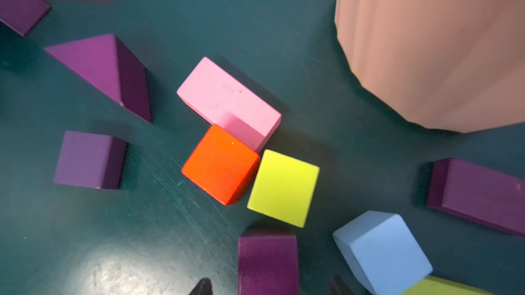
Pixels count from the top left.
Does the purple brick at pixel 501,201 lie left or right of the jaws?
right
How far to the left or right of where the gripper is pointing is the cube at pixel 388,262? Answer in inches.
2.3 in right
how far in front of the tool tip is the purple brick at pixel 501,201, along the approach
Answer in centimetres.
3.8 cm
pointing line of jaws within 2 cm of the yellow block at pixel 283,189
no
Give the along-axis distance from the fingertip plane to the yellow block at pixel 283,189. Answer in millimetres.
29 mm
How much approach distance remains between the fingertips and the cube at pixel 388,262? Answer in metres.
0.010 m
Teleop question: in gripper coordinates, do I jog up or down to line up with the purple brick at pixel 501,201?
up
